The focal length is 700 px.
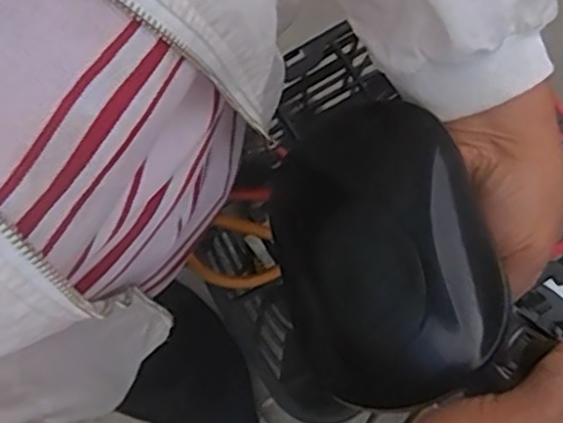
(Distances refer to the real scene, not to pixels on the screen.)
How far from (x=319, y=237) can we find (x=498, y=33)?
0.13 metres

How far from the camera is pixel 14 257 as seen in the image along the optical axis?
0.20 m

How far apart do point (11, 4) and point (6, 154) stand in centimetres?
4.0

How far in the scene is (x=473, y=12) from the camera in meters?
0.29

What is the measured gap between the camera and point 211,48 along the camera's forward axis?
236 millimetres

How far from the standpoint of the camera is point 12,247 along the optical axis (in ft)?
0.64

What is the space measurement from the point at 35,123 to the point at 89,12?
1.35 inches

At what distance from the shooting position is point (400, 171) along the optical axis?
34.8 centimetres

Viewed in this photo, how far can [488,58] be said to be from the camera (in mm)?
321

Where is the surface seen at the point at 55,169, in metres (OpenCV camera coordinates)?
(-0.065, -0.013, 0.201)

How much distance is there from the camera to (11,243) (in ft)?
0.64

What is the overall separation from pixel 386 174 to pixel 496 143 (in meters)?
0.06

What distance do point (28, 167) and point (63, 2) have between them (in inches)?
1.82

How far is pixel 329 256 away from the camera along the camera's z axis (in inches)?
13.54

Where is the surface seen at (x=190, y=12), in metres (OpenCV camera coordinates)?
(-0.028, -0.062, 0.213)

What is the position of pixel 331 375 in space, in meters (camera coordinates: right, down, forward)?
(0.024, 0.077, 0.343)

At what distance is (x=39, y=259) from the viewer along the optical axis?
204 millimetres
